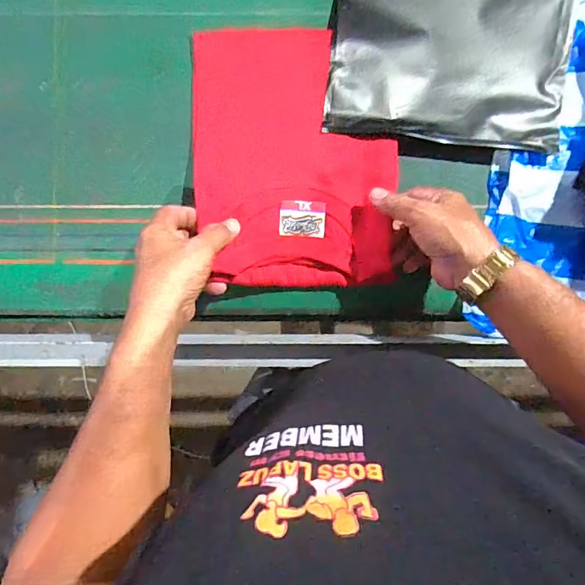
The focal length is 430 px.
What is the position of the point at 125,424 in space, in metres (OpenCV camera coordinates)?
(-0.135, 0.106, 0.343)

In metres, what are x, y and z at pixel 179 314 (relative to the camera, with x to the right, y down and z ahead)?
(-0.101, 0.020, 0.380)

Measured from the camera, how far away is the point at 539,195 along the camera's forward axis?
0.472m

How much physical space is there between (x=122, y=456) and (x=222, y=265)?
205mm

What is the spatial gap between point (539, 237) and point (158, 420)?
0.447m

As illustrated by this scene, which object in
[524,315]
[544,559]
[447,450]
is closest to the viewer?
[544,559]

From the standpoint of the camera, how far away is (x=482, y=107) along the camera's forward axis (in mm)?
466

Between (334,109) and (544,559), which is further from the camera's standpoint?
(334,109)

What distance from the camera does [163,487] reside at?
1.226ft

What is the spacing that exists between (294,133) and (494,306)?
0.273 m

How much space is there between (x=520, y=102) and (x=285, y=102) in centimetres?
25.6

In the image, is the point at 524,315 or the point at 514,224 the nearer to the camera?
the point at 524,315

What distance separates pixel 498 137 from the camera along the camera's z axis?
0.462m

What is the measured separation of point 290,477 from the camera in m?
0.233

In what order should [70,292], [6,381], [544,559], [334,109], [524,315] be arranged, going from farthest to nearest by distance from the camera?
[6,381] > [70,292] > [334,109] > [524,315] > [544,559]

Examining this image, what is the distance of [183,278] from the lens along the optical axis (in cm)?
37.3

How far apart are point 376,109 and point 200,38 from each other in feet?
0.704

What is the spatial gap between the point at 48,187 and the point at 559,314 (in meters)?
0.534

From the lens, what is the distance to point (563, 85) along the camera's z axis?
1.524ft

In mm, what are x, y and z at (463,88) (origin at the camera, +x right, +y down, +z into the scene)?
(189, -225, 469)

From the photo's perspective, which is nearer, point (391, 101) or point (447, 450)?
point (447, 450)

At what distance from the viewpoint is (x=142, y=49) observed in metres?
0.484

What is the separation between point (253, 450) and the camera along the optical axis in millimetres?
269
